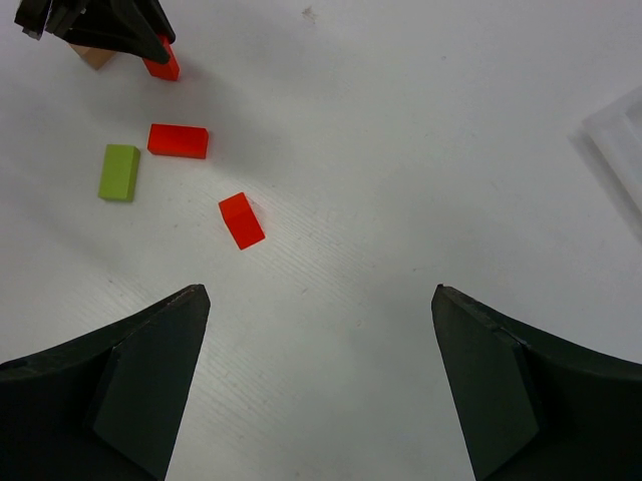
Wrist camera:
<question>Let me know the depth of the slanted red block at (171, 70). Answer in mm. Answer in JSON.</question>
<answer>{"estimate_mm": 360}</answer>
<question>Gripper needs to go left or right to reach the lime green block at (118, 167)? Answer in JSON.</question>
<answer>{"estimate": "left"}</answer>
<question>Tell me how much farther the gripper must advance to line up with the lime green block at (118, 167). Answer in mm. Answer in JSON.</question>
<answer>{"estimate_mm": 191}</answer>
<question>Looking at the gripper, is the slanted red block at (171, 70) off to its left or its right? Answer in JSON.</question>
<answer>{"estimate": "left"}</answer>
